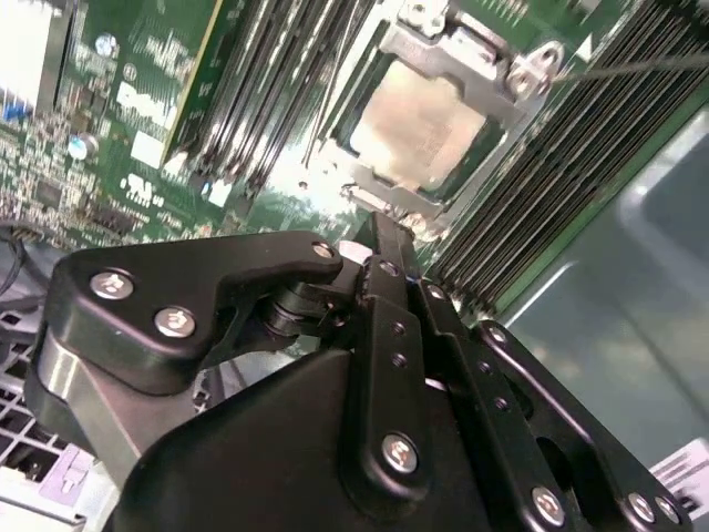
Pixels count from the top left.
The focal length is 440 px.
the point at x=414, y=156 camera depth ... 18.1 centimetres
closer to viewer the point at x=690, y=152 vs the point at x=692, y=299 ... the point at x=692, y=299
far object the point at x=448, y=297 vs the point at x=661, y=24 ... the point at x=661, y=24
